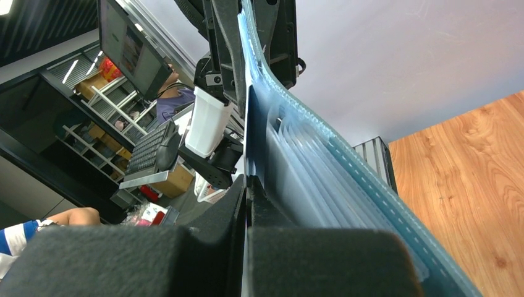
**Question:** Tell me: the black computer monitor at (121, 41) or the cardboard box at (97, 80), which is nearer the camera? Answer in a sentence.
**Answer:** Of the black computer monitor at (121, 41) and the cardboard box at (97, 80), the one in front from the camera's view is the black computer monitor.

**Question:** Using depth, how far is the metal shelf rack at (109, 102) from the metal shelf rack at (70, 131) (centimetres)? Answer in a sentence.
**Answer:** Measured in 3D, the distance from the metal shelf rack at (109, 102) to the metal shelf rack at (70, 131) is 83.4 cm.

